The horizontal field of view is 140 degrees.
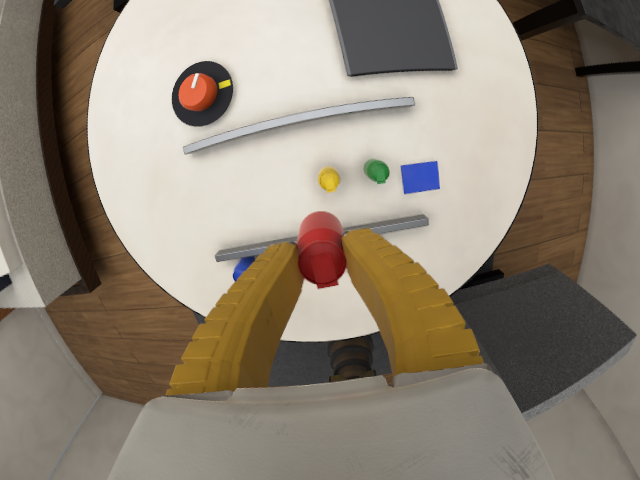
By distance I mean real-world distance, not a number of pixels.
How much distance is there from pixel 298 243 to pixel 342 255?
3.0cm

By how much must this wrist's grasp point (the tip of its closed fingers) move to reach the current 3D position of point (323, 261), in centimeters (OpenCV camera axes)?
(0.1, 0.2, -0.8)

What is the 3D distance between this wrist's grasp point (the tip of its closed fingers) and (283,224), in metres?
0.336

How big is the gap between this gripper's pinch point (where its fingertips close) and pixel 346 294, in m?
0.398

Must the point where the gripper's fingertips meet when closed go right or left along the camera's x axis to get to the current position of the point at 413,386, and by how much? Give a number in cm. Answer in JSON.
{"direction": "right", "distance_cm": 1.7}

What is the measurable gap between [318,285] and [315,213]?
62 millimetres

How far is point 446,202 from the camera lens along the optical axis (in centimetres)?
47.0

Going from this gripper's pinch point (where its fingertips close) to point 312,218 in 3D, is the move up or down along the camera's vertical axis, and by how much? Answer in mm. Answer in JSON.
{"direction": "up", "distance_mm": 27}

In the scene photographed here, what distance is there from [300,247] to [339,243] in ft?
0.080

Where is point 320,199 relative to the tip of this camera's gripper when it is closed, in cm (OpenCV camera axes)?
(-0.1, -8.6, 30.7)

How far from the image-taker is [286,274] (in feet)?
0.450

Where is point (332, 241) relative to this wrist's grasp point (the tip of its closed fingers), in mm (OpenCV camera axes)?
(6, -10, -10)

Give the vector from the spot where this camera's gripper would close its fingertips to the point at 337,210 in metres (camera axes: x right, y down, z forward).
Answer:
(0.031, -0.066, 0.314)

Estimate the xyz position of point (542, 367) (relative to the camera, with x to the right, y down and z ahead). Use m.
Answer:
(0.576, 0.330, 0.444)

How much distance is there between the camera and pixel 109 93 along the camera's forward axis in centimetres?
38.6

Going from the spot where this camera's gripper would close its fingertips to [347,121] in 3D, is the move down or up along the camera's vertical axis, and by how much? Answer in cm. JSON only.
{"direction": "up", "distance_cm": 21.8}

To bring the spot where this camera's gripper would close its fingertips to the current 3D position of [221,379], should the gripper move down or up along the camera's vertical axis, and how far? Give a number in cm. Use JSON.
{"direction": "down", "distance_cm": 3.0}

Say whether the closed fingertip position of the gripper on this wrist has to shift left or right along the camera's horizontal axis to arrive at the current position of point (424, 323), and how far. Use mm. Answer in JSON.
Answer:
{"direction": "right", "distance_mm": 30}

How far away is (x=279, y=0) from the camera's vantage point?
0.334 m

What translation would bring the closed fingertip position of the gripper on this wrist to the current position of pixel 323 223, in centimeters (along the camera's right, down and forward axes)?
(0.1, -2.3, 0.9)
